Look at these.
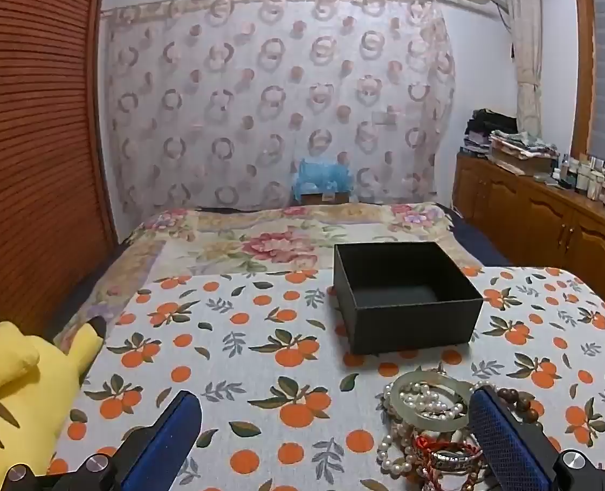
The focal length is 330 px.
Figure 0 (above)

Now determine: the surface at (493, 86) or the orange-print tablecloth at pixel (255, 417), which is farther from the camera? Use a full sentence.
Comparing the orange-print tablecloth at pixel (255, 417) and the surface at (493, 86), the more distant object is the surface at (493, 86).

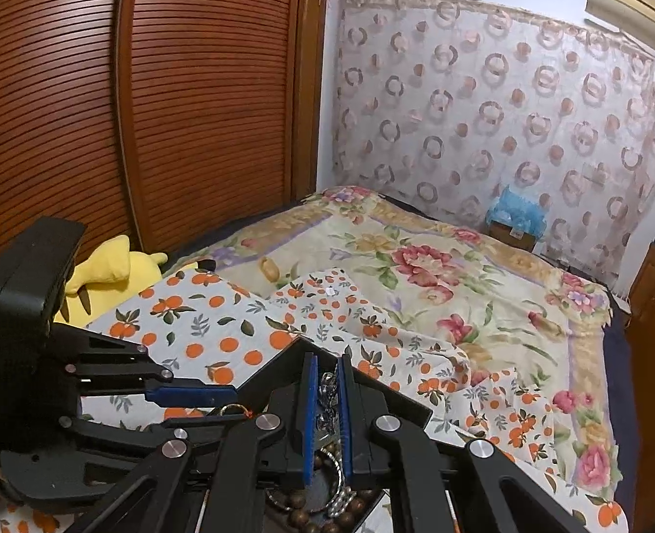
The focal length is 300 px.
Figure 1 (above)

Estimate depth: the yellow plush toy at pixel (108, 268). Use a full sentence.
The yellow plush toy at pixel (108, 268) has a depth from the camera of 21.2 inches.

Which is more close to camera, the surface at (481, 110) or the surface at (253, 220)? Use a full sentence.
Of the surface at (481, 110) and the surface at (253, 220), the camera is closer to the surface at (253, 220).

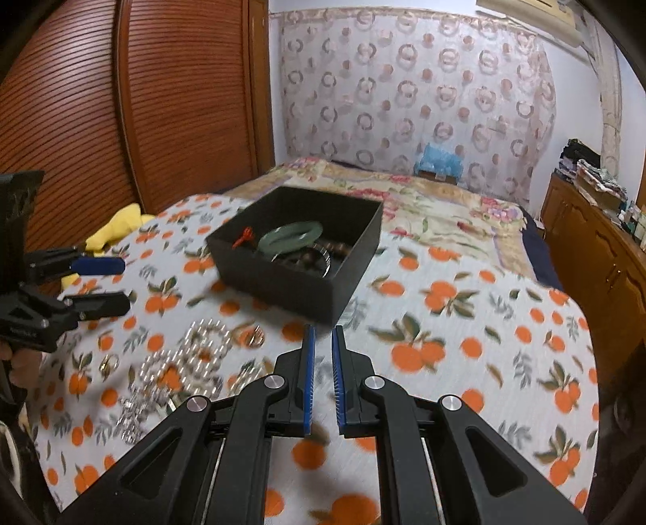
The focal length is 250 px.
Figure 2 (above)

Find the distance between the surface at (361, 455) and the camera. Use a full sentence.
The camera is separated from the surface at (361, 455) by 4.8 inches.

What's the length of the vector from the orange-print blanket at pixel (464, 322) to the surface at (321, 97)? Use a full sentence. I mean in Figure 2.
The real-world distance between the orange-print blanket at pixel (464, 322) and the surface at (321, 97) is approximately 85.9 inches.

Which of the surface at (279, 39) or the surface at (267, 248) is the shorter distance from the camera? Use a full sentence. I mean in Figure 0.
Of the surface at (279, 39) and the surface at (267, 248), the one in front from the camera's view is the surface at (267, 248).

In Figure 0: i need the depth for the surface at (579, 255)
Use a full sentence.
The z-distance from the camera to the surface at (579, 255) is 44.1 inches.

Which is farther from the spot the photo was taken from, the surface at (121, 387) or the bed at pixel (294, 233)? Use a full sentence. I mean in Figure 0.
Seen from the camera, of the surface at (121, 387) and the bed at pixel (294, 233) the further one is the bed at pixel (294, 233).

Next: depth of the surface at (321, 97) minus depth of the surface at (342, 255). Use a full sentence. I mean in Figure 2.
The front-to-back separation from the surface at (342, 255) back to the surface at (321, 97) is 58.4 inches.

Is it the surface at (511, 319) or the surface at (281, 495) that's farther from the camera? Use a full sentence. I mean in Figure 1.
Between the surface at (281, 495) and the surface at (511, 319), the one that lies farther from the camera is the surface at (511, 319).

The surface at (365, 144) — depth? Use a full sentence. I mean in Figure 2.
The distance from the camera to the surface at (365, 144) is 73.8 inches.

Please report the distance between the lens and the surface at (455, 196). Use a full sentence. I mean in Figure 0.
Measured from the camera, the surface at (455, 196) is 89.9 inches away.

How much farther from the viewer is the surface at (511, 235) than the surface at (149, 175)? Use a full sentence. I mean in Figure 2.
Relative to the camera, the surface at (511, 235) is deeper than the surface at (149, 175) by 4.6 inches.

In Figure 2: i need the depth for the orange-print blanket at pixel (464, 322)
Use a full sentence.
The distance between the lens and the orange-print blanket at pixel (464, 322) is 7.6 inches.

